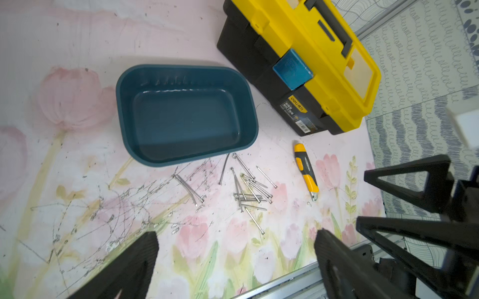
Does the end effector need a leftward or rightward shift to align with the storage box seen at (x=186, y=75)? Pretty sure it's left.
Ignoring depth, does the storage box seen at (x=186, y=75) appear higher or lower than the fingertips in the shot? The storage box seen at (x=186, y=75) is higher in the shot.
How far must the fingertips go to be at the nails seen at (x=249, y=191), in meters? 0.304 m, roughly.
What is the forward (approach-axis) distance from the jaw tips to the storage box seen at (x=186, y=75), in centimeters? 29.1 cm from the fingertips.
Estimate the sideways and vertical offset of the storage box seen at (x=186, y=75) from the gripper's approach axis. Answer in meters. Shift 0.097 m left and 0.054 m up.
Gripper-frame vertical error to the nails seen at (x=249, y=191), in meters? You'd move 0.179 m down.
